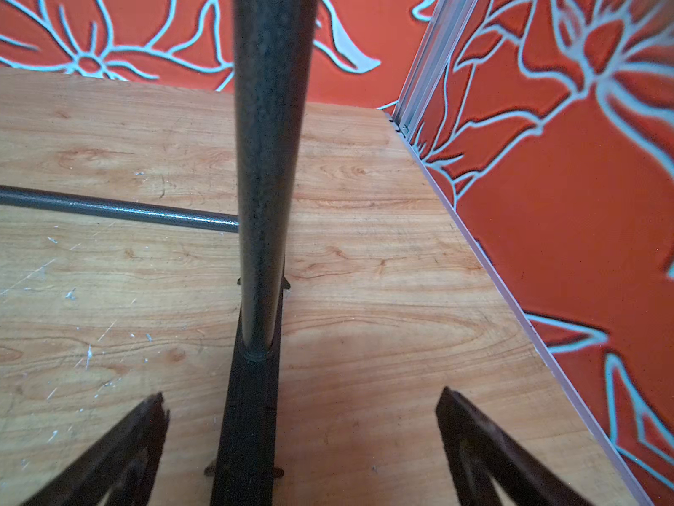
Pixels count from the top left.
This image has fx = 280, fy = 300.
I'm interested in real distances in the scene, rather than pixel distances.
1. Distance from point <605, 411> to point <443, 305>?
0.146 m.
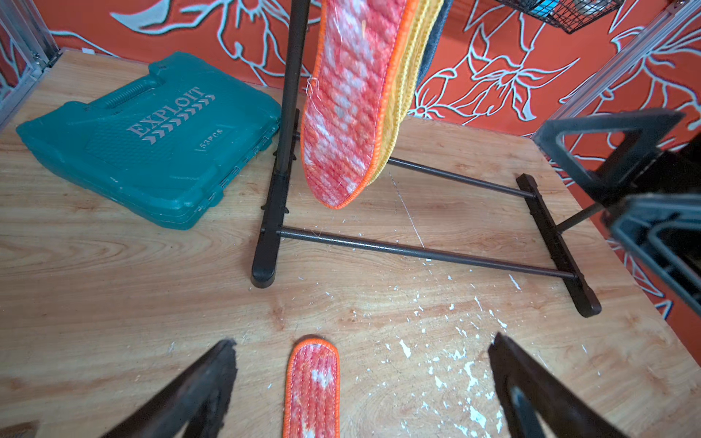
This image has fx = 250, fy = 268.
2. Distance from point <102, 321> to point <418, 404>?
0.342 m.
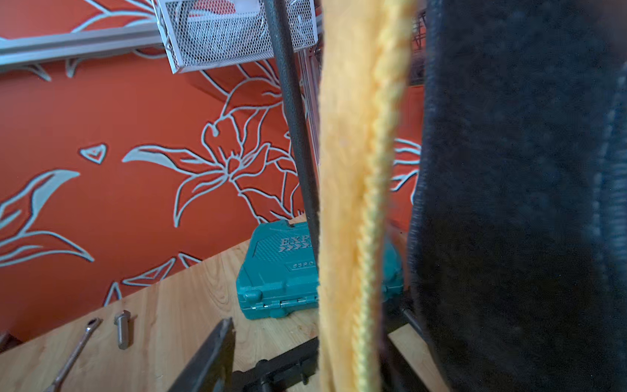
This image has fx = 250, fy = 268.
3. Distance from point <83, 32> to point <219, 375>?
0.553 m.
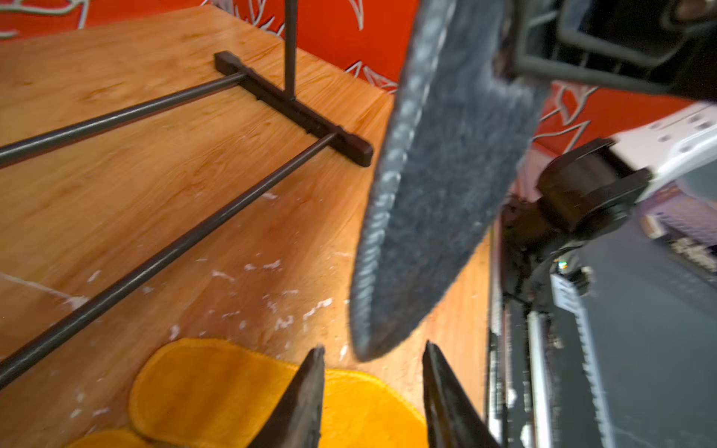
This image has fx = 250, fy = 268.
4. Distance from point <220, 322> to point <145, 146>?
0.230 m.
